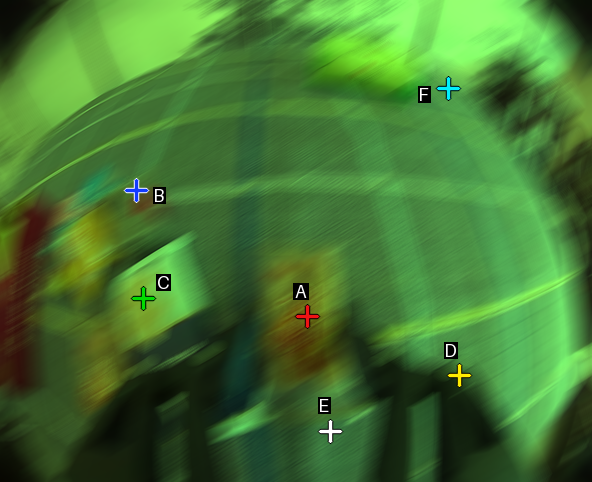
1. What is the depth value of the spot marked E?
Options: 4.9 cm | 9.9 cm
9.9 cm
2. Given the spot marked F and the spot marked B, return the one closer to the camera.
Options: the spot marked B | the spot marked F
the spot marked B
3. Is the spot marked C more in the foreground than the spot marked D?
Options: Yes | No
No
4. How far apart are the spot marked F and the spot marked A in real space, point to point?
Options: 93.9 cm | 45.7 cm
45.7 cm
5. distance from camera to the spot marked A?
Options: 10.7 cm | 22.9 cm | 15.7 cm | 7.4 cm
10.7 cm
